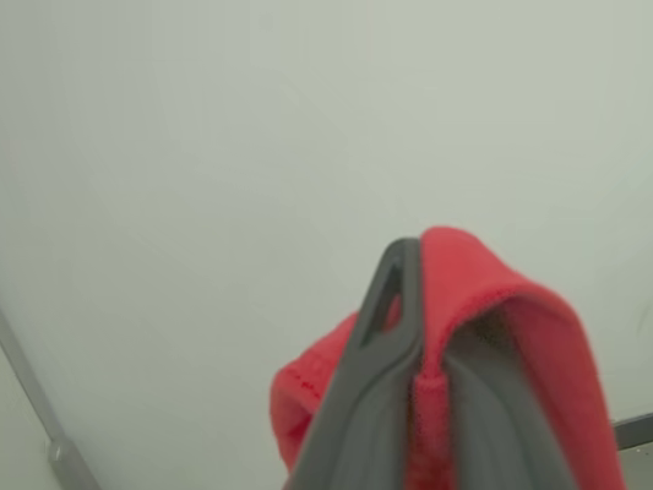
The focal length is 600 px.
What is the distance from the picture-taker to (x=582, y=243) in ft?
2.38

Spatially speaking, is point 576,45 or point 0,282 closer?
point 576,45

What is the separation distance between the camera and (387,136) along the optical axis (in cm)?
68.8

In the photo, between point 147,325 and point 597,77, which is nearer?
point 597,77

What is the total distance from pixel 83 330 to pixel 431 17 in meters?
0.56

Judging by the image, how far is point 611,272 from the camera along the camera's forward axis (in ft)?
2.42

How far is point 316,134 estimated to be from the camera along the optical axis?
693mm

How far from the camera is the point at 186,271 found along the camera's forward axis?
76.7cm

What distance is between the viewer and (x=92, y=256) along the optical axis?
765 mm

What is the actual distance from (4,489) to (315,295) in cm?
38.5

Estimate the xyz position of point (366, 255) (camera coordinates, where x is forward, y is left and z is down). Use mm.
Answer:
(745, -50, 12)

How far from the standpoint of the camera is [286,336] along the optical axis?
0.79m

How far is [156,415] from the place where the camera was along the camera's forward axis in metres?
0.84

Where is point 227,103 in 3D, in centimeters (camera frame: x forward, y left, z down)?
(68.7, 10.9, -15.9)

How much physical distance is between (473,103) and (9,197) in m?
0.54

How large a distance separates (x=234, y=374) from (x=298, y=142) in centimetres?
31.3

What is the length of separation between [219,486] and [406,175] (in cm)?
49.8

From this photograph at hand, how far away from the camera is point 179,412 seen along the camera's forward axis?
841 mm

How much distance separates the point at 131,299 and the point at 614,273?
0.60 meters

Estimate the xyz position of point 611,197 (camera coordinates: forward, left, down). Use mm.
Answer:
(698, -351, -55)
